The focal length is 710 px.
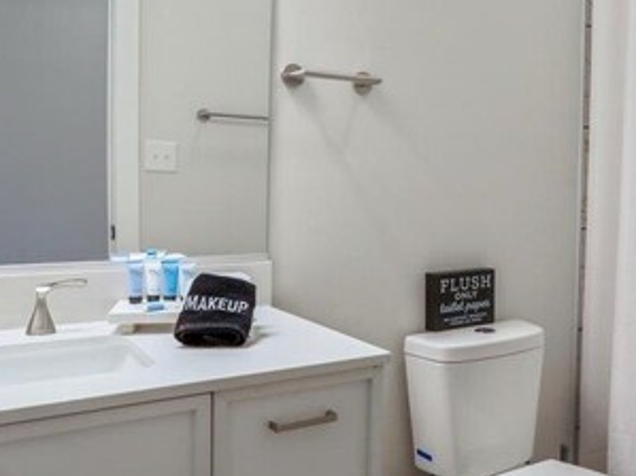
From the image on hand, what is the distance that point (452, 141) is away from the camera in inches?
73.0

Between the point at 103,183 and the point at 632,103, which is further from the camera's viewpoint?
the point at 632,103

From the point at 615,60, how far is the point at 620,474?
1.17 m

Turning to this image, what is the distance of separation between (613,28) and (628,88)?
8.3 inches

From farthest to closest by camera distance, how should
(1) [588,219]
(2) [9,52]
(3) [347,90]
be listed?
(1) [588,219] → (3) [347,90] → (2) [9,52]

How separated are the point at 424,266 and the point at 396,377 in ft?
0.96

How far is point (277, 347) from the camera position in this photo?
1282 millimetres

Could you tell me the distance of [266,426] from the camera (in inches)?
45.5

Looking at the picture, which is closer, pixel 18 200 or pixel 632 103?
pixel 18 200

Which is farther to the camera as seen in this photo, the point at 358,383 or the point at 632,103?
the point at 632,103

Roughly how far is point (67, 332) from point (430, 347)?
79 centimetres

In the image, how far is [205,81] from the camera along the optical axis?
1.57 meters

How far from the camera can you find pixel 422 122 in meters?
1.81

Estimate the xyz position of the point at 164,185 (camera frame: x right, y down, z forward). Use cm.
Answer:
(-31, -11, 156)

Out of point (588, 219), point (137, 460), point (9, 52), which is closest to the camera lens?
point (137, 460)

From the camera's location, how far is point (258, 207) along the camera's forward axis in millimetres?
1631

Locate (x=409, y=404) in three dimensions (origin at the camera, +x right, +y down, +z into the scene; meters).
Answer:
(0.24, 0.43, 1.84)

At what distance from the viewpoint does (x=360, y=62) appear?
171 cm

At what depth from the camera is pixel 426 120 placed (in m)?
1.81

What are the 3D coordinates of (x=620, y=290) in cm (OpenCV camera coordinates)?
(83, 15, 184)

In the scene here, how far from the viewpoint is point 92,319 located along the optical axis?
150cm

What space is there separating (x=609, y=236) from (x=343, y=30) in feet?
3.16

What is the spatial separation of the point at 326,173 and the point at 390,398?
61cm
